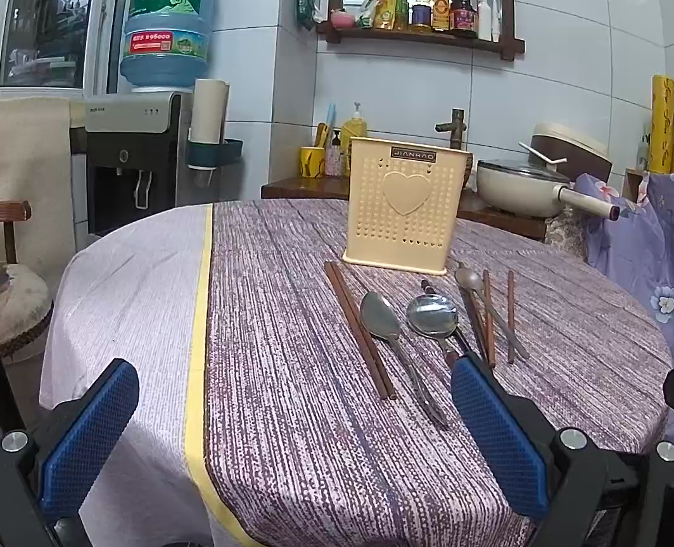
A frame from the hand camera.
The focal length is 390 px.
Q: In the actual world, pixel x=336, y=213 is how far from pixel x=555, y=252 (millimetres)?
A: 433 mm
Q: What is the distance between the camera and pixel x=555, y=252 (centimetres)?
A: 64.1 cm
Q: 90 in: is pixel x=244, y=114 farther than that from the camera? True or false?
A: False
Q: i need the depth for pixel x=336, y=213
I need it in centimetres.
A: 75.2 cm
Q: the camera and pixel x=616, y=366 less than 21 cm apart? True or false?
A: False
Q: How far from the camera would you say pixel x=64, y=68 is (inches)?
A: 31.8 in
